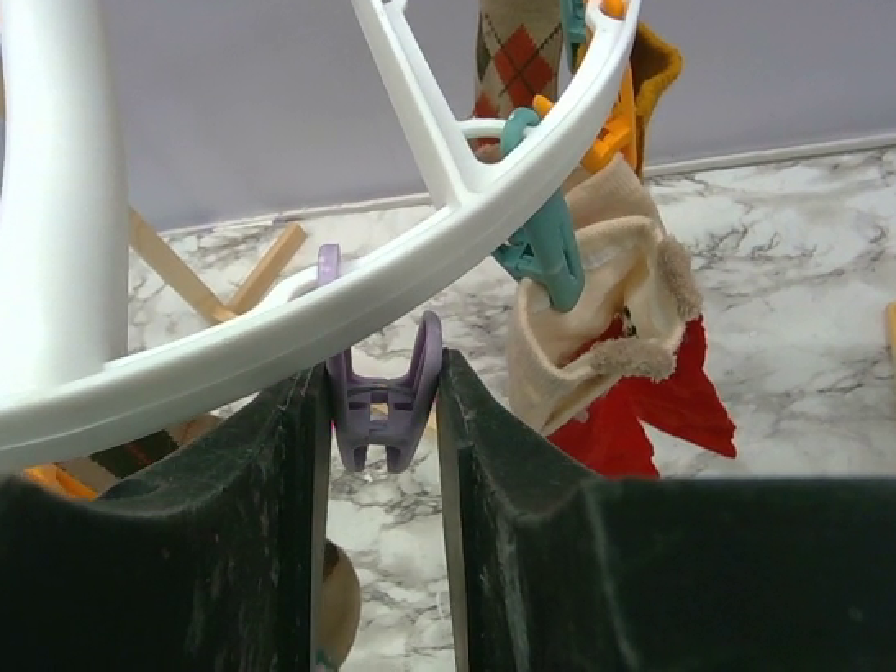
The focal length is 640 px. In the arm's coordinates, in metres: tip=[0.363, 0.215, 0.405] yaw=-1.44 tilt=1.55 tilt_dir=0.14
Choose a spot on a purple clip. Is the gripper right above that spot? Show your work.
Purple clip: pixel (408, 394)
Going straight down, the gripper lands at: (578, 645)
Gap right in the image ~ 0.006 m, after correcting for the viewing angle (in raw pixels, the point is left of the landing spot)
Gap up in the image ~ -0.008 m, after correcting for the viewing angle (in raw pixels, the point is above the landing spot)
Image right, in the arm's axes = (cos(yaw), sin(yaw)) = (cos(-1.44), sin(-1.44)) = (0.130, -0.991)
Image up, in the arm's axes = (-sin(yaw), cos(yaw)) = (0.991, 0.130)
Move = gap right * image right + gap up * image up = 0.006 * (0.130, -0.991) + (-0.008) * (0.991, 0.130) = (-0.007, -0.007) m
Target = tip + move = (0.363, 0.215) + (-0.007, -0.007) = (0.356, 0.208) m
Distance to move = sqrt((-0.007)**2 + (-0.007)**2) = 0.010 m
Lined up (within 0.02 m)? 0.010 < 0.02, so yes
